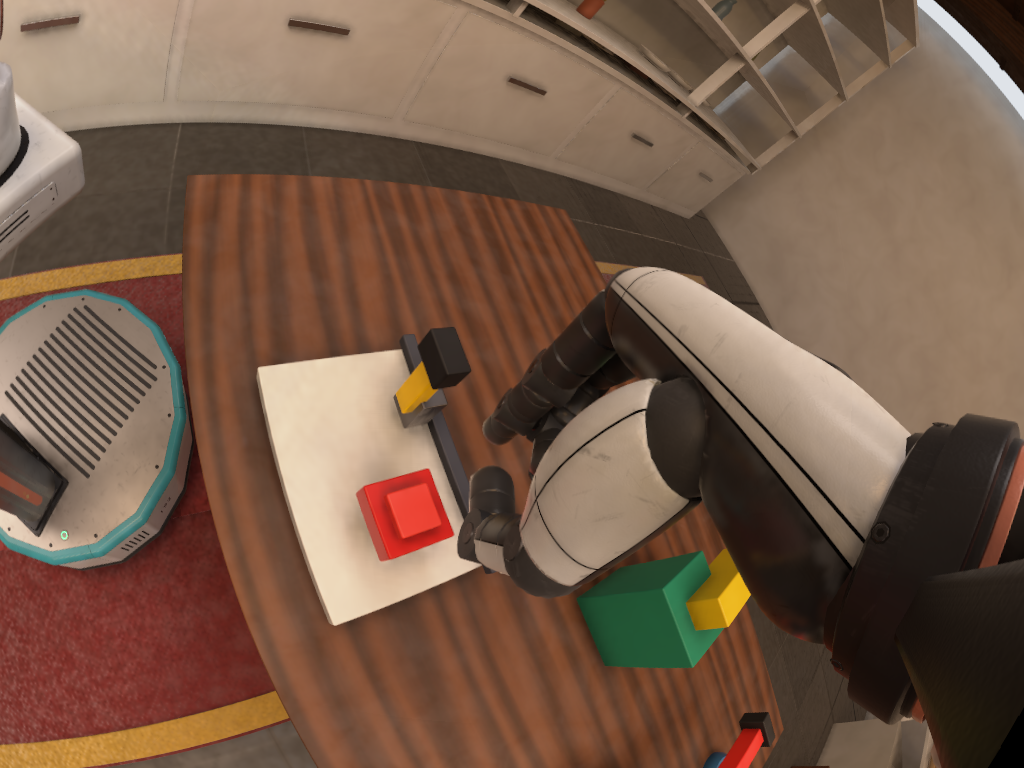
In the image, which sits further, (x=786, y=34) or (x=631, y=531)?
(x=786, y=34)

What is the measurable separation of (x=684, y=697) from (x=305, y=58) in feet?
7.406

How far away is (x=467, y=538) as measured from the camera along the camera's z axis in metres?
0.178

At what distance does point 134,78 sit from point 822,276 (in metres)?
5.532

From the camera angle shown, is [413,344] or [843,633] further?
[413,344]

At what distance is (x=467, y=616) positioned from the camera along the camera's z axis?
0.385m

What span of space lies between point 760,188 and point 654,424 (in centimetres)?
530.9

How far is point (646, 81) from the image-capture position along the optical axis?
7.928ft

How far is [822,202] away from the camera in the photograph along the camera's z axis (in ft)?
11.523

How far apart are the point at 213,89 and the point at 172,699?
2087mm

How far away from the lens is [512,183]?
2.342 metres

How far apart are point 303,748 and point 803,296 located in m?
5.220

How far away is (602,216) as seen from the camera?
2.813 m

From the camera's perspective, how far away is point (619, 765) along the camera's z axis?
14.87 inches

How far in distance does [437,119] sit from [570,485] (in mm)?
2324

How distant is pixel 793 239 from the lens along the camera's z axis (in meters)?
3.865

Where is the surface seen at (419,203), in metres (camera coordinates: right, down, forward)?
(-0.140, -0.273, 0.605)

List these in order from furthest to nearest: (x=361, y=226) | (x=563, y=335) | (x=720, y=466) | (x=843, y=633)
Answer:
(x=361, y=226)
(x=563, y=335)
(x=720, y=466)
(x=843, y=633)

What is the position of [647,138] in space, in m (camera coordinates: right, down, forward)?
(0.961, -1.741, 2.627)

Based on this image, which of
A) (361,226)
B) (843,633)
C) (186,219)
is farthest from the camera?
(361,226)

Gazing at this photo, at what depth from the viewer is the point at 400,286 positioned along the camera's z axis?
0.518 metres

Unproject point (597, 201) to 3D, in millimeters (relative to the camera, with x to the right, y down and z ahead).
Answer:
(616, -1315, 2890)

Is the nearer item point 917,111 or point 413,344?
point 413,344
